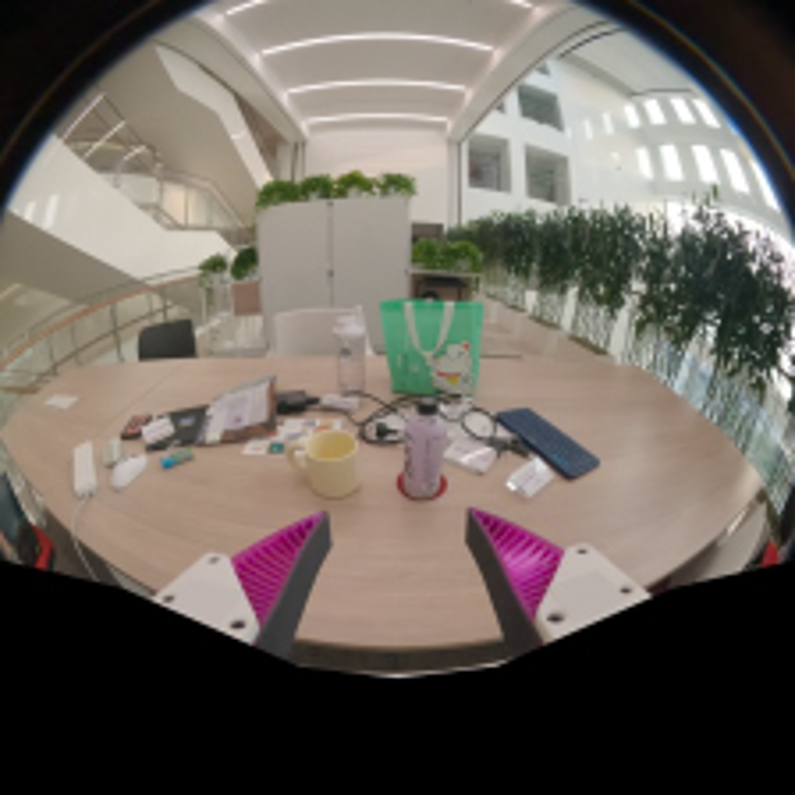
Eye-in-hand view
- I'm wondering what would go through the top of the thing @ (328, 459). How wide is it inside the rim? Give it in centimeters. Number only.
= 8.6
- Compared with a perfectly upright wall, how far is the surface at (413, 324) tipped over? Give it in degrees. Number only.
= 2
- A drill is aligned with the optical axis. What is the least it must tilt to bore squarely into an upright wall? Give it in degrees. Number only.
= 26
